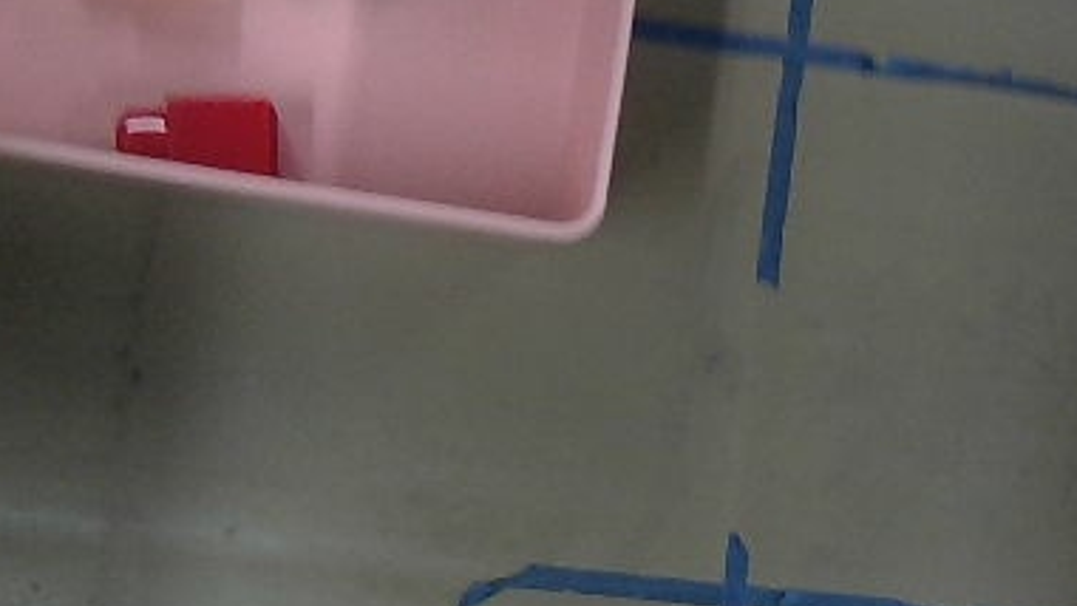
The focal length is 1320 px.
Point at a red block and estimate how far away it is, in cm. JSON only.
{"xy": [211, 131], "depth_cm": 51.0}
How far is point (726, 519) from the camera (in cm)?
55.8
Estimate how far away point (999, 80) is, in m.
0.586
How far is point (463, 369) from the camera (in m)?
0.543
